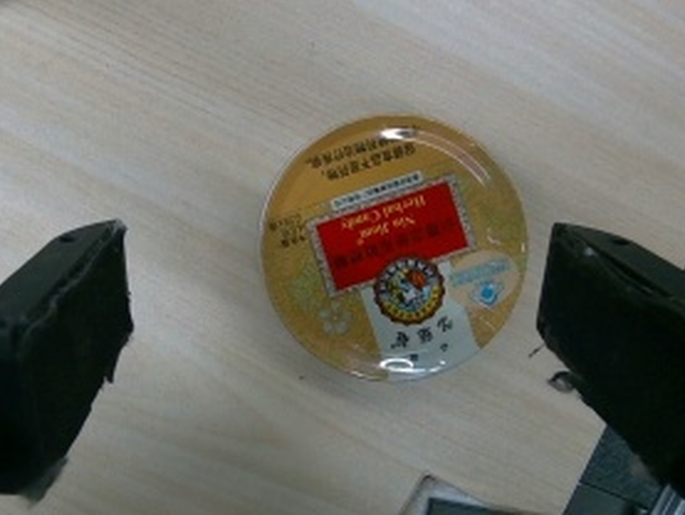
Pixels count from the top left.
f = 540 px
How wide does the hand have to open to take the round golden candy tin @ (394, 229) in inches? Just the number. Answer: 2.7
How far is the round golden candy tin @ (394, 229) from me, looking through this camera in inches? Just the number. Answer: 5.5
